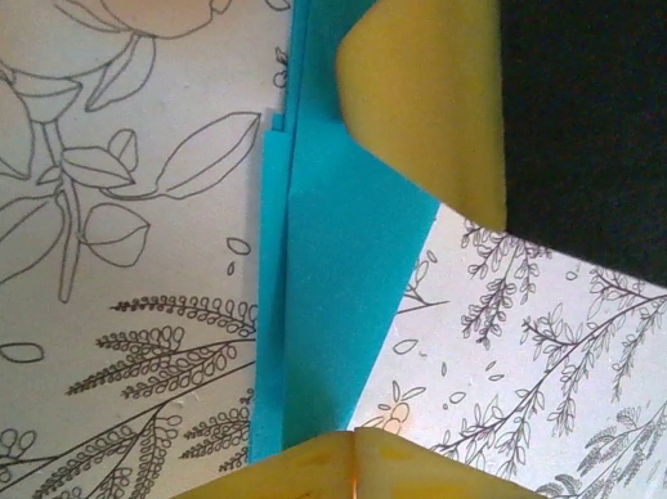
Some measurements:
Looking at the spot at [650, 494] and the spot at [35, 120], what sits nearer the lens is the spot at [35, 120].
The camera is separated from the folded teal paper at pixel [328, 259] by 9 cm.
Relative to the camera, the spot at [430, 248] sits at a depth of 11 cm.
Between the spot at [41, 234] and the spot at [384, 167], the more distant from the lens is the spot at [384, 167].
